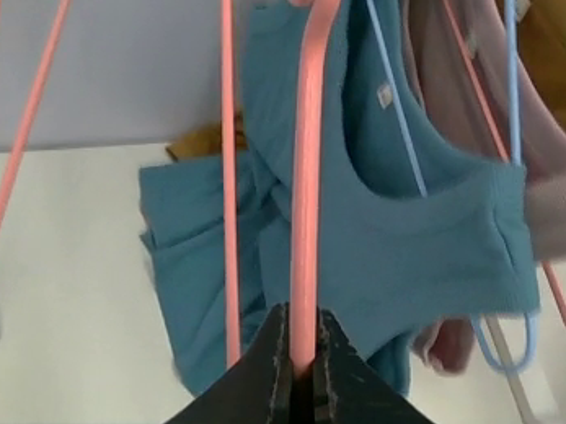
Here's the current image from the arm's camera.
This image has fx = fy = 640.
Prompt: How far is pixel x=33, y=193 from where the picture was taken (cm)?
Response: About 64.0 centimeters

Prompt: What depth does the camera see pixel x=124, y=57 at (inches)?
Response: About 23.6 inches

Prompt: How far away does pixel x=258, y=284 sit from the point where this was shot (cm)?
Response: About 58.9 centimeters

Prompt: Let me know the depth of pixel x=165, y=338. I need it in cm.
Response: About 57.7 centimeters

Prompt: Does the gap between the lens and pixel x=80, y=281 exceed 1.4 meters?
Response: No

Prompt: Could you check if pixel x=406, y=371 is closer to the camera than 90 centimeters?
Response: Yes

